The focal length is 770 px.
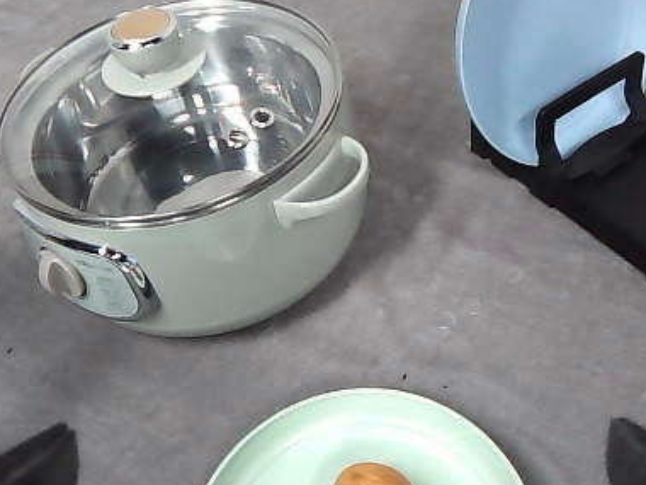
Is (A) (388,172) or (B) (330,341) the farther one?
(A) (388,172)

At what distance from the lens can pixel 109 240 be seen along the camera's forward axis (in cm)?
47.8

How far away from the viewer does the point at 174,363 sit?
1.823ft

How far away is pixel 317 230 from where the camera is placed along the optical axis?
510 mm

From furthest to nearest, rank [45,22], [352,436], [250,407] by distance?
[45,22]
[250,407]
[352,436]

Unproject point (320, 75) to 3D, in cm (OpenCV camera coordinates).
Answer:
(-0.2, -11.8, 54.6)

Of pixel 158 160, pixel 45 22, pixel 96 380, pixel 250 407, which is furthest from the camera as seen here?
pixel 45 22

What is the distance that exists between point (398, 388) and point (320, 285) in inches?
4.30

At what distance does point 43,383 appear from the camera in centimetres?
56.2

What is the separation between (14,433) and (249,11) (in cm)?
35.1

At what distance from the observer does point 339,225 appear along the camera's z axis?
0.523 meters

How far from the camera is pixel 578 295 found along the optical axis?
1.776ft

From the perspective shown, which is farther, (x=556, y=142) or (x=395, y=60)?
(x=395, y=60)

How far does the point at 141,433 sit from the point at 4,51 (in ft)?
1.762

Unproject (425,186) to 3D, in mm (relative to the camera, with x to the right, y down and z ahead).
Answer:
(85, -46, 634)

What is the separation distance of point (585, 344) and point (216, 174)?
0.324 meters

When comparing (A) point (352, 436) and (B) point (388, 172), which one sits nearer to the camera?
(A) point (352, 436)

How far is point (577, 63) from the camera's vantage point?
0.605m

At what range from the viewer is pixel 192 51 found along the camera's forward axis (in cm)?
51.6

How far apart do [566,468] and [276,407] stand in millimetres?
190

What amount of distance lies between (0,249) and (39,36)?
1.066 ft

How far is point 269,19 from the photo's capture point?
1.930 feet

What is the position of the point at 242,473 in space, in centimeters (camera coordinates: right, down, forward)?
(-5.0, 14.3, 47.2)
